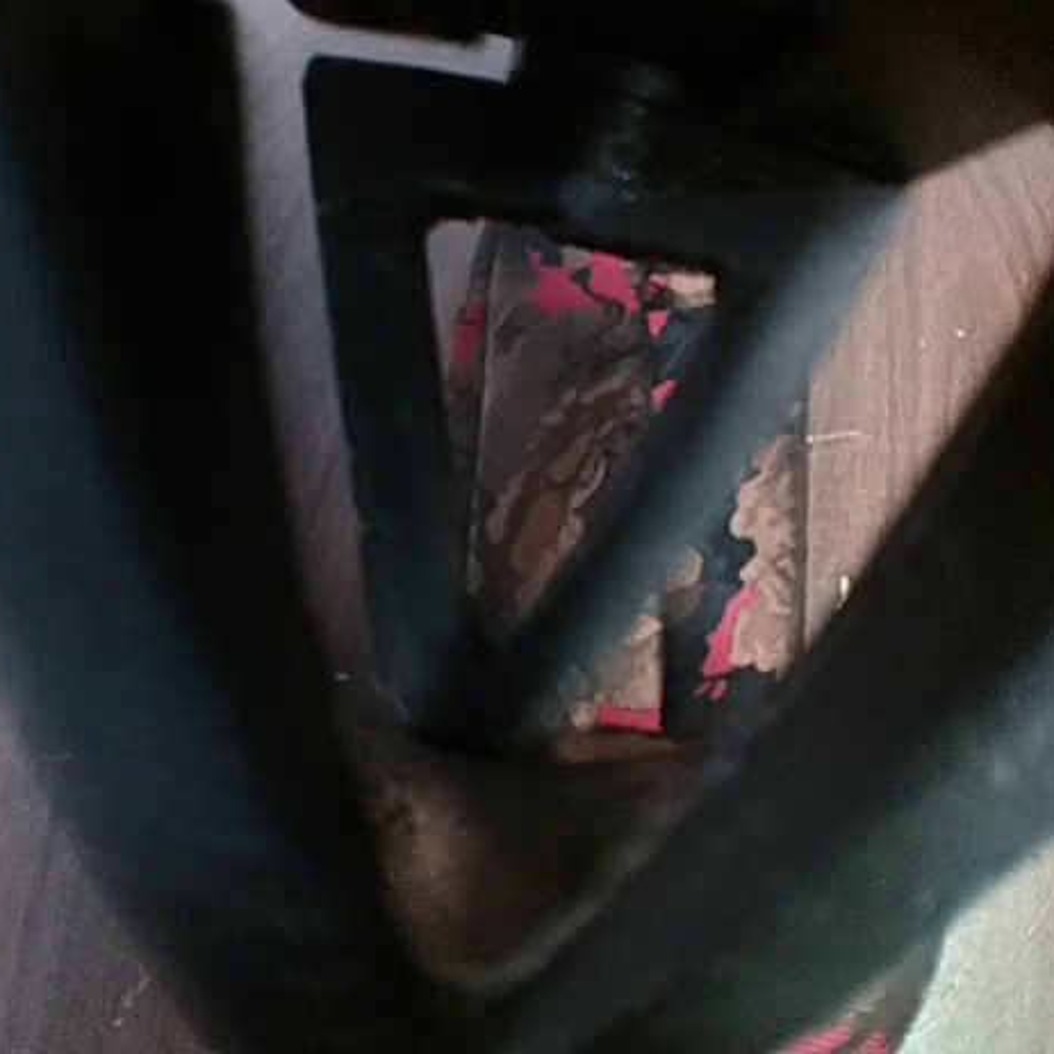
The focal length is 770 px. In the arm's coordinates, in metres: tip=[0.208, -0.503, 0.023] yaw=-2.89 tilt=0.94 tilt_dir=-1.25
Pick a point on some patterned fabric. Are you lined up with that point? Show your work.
Patterned fabric: at (572, 342)
Going straight down, the gripper lands at: (520, 927)
Offset right in the image ≈ 0.011 m
Offset up in the image ≈ 0.102 m
Image right, in the arm's axes = (cos(yaw), sin(yaw)) = (cos(-2.89), sin(-2.89)) = (-0.969, -0.249)
Image up, in the arm's axes = (-sin(yaw), cos(yaw)) = (0.249, -0.969)
Move = offset right × image right + offset up × image up = 0.011 × (-0.969, -0.249) + 0.102 × (0.249, -0.969) = (0.015, -0.102) m
Target = tip + move = (0.208, -0.503) + (0.015, -0.102) = (0.223, -0.605) m
Distance to move = √(0.015² + (-0.102)²) = 0.103 m
Lined up (within 0.02 m)? 0.103 ≥ 0.02, so no
